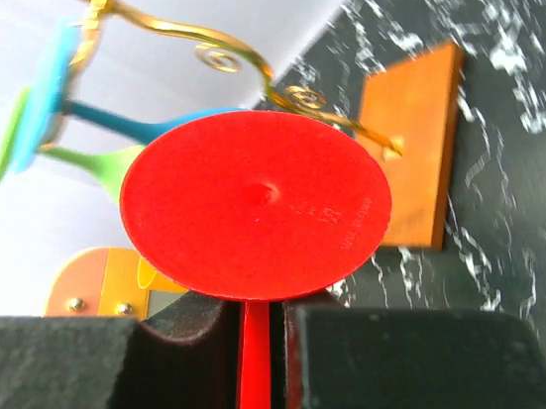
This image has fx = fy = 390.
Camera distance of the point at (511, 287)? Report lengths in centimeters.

29.8

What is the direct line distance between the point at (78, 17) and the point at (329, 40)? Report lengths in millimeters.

420

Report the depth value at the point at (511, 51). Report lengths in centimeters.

35.4

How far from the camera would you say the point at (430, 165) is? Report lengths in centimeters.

36.7

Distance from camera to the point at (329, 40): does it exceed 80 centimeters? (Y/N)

N

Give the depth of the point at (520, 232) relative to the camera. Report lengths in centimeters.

30.4

